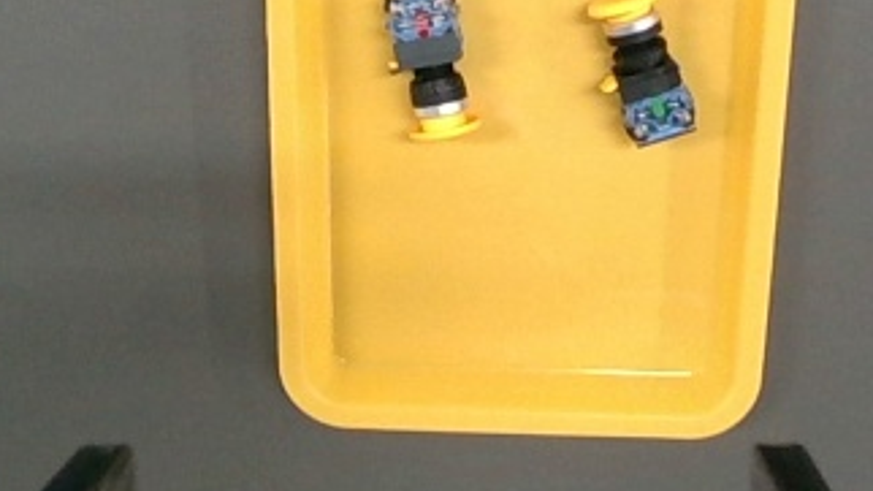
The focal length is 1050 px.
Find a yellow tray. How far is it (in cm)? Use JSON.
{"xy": [535, 272], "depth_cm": 58.6}
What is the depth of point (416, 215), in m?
0.580
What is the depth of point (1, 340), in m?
0.609
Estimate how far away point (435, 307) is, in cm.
59.3
